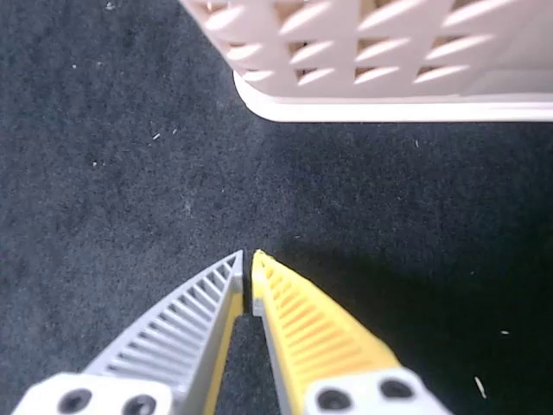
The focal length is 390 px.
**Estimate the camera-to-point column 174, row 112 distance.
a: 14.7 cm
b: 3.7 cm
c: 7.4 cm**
a

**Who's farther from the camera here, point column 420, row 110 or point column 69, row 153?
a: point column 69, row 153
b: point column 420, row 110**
a

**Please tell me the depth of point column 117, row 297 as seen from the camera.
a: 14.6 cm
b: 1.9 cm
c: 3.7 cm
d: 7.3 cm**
a

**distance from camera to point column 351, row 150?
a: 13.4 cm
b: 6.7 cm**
a

